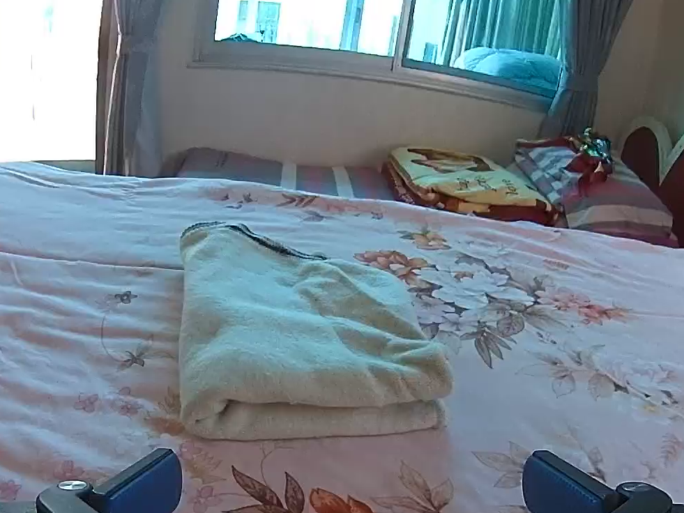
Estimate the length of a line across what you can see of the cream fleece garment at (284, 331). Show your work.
True size ≈ 18.7 cm
Opposite edges: (179, 331), (422, 331)
Apparent size = 422 − 179 = 243 px
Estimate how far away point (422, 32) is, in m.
2.016
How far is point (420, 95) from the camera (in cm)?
197.3
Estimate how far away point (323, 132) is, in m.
1.995
